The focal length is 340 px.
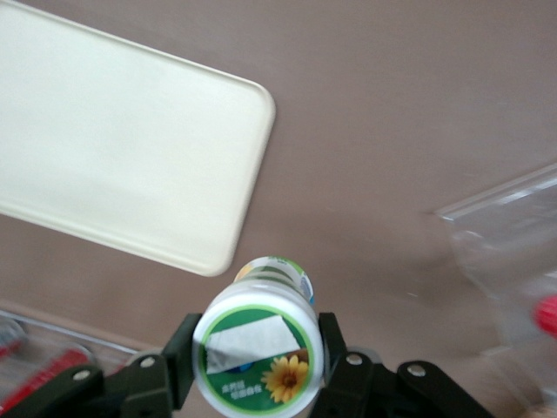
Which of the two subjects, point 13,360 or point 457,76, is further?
point 13,360

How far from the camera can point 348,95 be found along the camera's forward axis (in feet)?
1.381

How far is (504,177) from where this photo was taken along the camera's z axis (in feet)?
1.438

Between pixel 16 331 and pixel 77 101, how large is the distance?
362mm

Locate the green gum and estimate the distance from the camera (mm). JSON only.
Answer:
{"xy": [258, 348], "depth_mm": 131}

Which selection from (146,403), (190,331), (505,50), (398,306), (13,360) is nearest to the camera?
(146,403)

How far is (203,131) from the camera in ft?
1.426

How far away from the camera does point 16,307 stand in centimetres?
50.1

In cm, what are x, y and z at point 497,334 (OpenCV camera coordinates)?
(31.8, 18.6, 49.2)

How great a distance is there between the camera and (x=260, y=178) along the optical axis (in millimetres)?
449

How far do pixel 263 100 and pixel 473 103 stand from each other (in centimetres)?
26.5

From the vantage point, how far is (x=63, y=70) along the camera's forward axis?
42.1 centimetres

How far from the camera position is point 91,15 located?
1.334 ft

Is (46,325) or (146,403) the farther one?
(46,325)

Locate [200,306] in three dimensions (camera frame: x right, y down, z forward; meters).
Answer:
(-0.121, 0.143, 0.495)

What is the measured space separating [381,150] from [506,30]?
200mm

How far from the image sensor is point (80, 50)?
1.361 ft

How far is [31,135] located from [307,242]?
39.6 centimetres
